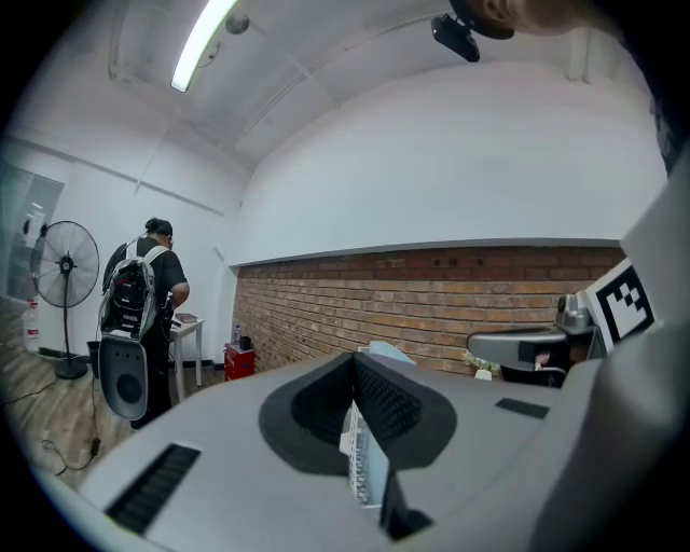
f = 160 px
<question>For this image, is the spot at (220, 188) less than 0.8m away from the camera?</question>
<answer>No.</answer>
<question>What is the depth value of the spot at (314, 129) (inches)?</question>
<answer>Approx. 54.3in.</answer>
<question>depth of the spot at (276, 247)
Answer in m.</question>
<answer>Approx. 1.230m.</answer>
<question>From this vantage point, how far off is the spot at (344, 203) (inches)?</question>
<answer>Approx. 35.9in.</answer>
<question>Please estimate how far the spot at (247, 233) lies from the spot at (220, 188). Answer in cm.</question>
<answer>Approx. 100.1cm.</answer>
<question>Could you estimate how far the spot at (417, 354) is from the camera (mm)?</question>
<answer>Approx. 671mm.</answer>
